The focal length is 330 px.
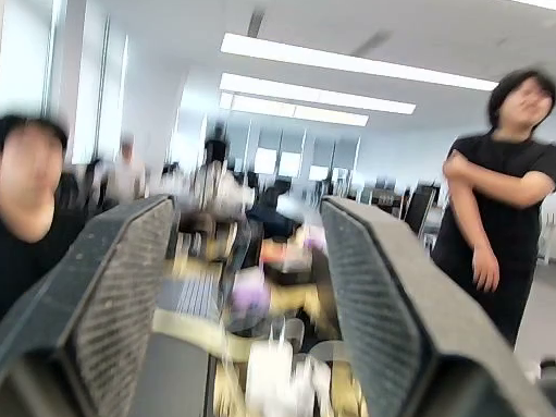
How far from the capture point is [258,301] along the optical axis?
104.1 cm

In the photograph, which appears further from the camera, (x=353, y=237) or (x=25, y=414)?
(x=353, y=237)

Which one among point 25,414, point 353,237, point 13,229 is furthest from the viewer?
point 13,229

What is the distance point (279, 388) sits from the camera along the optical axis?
0.61 meters

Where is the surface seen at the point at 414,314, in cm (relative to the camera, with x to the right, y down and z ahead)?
(2.2, 1.7, 5.6)

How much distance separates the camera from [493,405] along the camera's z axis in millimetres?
48

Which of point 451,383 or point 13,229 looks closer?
point 451,383

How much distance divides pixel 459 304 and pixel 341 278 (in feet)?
0.10

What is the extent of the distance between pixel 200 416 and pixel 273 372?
14.3 centimetres

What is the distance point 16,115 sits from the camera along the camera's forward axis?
2.682 feet

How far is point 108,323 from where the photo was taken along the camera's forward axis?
59 millimetres

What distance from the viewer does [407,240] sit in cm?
6.9

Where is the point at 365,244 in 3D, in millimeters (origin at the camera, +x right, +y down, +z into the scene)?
(18, 7, 71)

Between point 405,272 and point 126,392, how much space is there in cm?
6.2

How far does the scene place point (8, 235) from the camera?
0.85m

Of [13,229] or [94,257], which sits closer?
[94,257]

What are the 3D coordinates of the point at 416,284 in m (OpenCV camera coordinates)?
(0.024, 0.013, 0.060)

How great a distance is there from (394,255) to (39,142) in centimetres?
104.6

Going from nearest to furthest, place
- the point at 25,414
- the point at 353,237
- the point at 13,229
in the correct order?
1. the point at 25,414
2. the point at 353,237
3. the point at 13,229

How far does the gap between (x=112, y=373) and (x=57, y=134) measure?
3.431ft

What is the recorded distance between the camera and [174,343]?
2.488 feet

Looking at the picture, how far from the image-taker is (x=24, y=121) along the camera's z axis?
82.2cm
